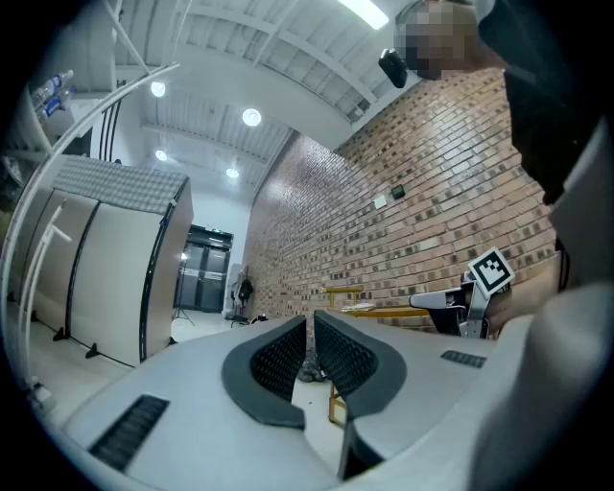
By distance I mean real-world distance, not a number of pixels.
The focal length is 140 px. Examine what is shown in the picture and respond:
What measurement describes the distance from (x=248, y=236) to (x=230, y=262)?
1.13 meters

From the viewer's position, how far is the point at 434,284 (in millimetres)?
631

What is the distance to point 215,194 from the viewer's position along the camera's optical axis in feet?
15.92

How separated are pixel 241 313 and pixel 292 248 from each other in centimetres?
245.6

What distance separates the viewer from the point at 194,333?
1.75 m

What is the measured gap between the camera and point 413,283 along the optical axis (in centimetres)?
73.0

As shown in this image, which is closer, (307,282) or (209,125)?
(307,282)

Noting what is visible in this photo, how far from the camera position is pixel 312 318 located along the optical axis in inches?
54.04

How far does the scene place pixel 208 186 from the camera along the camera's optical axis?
4.73 m

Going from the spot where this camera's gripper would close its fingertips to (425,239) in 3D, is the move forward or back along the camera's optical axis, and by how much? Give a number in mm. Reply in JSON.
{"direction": "forward", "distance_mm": 610}

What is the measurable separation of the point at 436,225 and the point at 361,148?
109.5 cm

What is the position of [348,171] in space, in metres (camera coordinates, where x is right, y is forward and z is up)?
(0.409, 1.385, 0.757)

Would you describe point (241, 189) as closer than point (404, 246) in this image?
No

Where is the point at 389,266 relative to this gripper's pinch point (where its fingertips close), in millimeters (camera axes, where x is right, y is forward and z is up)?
(520, 773, -95)

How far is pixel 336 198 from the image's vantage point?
4.810ft

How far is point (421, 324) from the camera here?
63.1cm

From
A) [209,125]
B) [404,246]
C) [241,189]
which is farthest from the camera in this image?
[241,189]

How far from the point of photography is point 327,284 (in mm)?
1317

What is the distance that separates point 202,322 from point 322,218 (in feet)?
11.16

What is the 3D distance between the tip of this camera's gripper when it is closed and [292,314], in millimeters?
1793

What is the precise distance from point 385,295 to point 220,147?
5.77m

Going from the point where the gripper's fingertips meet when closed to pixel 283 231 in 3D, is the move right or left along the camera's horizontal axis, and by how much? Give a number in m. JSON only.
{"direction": "left", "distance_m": 0.445}

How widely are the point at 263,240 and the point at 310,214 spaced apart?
184.5 centimetres

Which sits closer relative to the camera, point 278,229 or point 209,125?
point 278,229

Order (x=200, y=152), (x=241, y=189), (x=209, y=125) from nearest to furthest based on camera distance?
(x=209, y=125), (x=200, y=152), (x=241, y=189)

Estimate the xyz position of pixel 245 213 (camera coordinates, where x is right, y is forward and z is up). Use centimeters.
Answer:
(-256.6, 545.0, 122.3)

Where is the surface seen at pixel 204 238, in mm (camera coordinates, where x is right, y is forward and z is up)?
(-3679, 4459, 195)
